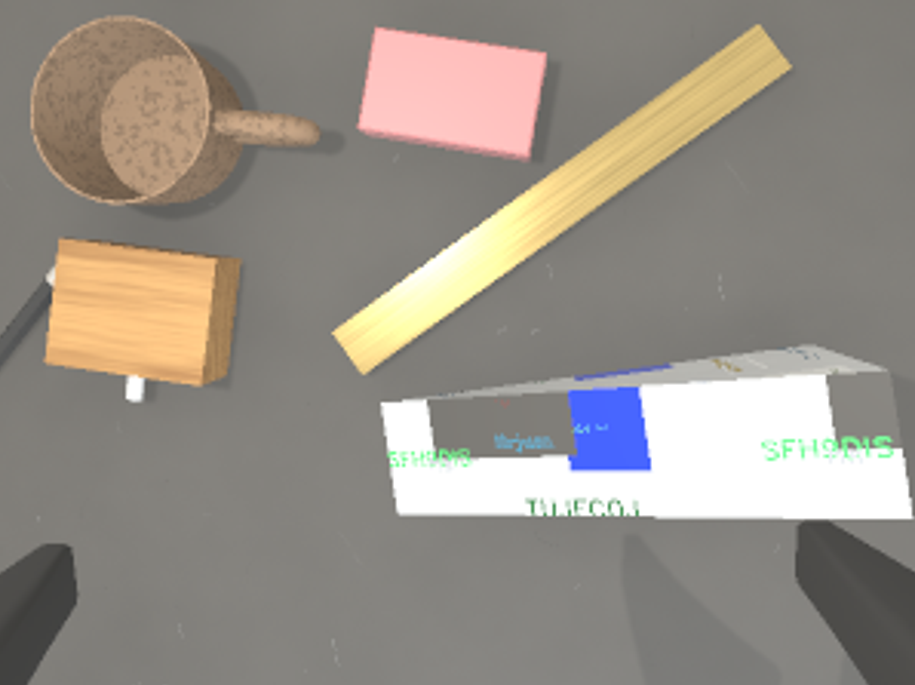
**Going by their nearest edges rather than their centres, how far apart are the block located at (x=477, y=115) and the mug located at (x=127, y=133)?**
~15 mm.

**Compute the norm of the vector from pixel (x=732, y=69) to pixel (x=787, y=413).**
~145 mm.

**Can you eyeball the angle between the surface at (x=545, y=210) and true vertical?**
~90°.

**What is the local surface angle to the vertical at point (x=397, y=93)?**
~90°.

